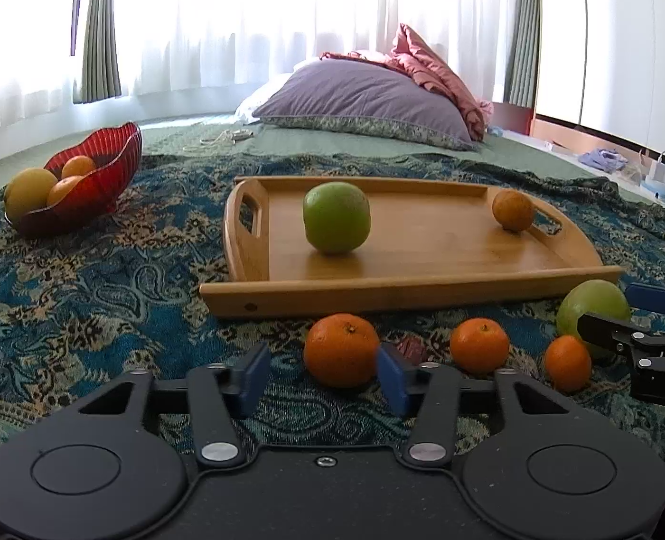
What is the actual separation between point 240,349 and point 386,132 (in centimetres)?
89.6

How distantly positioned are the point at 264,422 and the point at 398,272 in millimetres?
165

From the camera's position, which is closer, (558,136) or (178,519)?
(178,519)

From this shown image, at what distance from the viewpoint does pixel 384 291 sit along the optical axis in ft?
0.733

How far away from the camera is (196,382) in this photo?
0.089 metres

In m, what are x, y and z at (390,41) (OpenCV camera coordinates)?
(0.284, -1.097, 1.434)

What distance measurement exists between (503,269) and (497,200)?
109 millimetres

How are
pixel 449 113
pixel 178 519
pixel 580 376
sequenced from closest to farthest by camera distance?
pixel 178 519
pixel 580 376
pixel 449 113

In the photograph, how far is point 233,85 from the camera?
149.0 centimetres

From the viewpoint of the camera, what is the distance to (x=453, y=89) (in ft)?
3.357

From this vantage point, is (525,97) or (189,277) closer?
(189,277)

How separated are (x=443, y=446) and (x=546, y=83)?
1957 millimetres

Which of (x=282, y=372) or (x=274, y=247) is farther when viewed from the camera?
(x=274, y=247)

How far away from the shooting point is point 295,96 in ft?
3.276

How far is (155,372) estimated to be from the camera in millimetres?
161

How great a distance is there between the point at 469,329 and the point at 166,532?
0.183 meters

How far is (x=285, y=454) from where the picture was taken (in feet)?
0.200

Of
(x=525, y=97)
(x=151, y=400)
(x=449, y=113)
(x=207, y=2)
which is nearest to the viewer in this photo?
(x=151, y=400)

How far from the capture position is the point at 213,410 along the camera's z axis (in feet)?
0.246

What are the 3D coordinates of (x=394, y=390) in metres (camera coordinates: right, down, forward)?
(0.019, 0.038, 0.105)

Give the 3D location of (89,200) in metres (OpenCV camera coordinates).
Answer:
(-0.261, -0.074, 0.311)

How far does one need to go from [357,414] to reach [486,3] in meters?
2.074

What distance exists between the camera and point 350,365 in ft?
0.545
